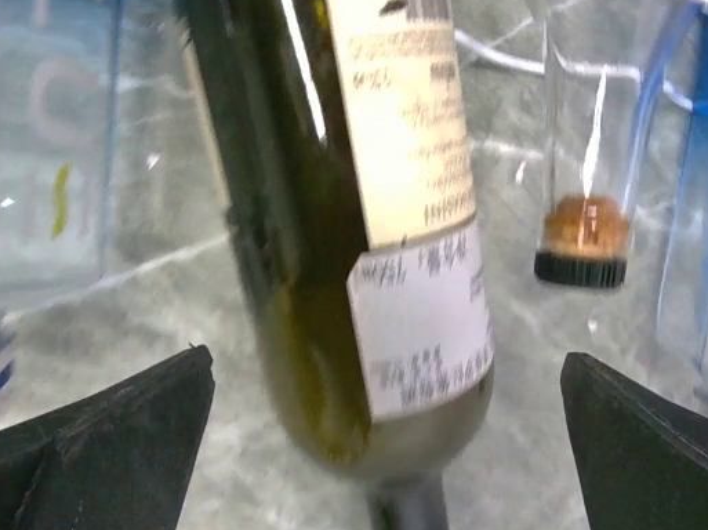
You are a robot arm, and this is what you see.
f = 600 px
If you're looking at the dark green wine bottle near [365, 196] in the image and want to look at the brown cap near [584, 238] next, which way do you shift your gaze, left or right?

right

If someone blew on the brown cap near [584, 238] from the side facing the middle of the photo, which way would it drift in the image, right or left?

right

